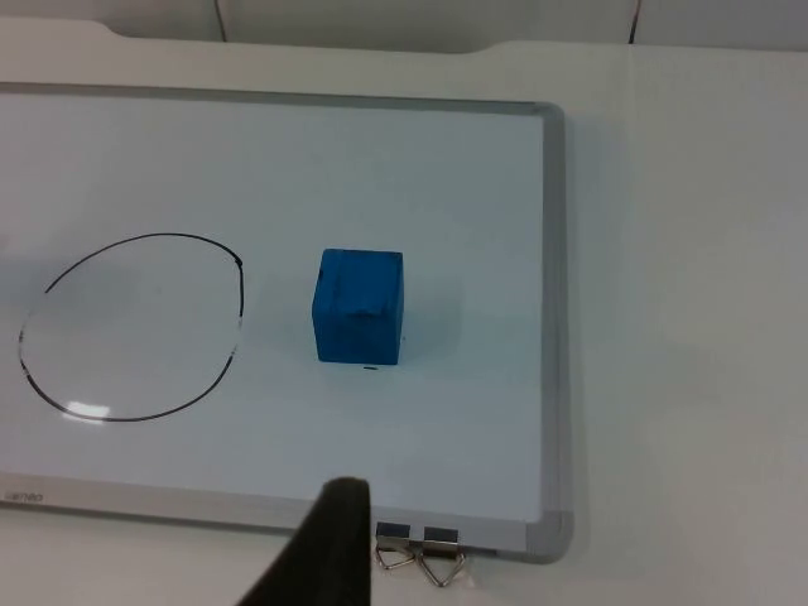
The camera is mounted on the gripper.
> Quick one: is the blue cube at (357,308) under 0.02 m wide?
no
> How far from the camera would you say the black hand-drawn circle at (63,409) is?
0.467 m
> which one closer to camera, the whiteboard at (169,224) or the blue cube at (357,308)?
the blue cube
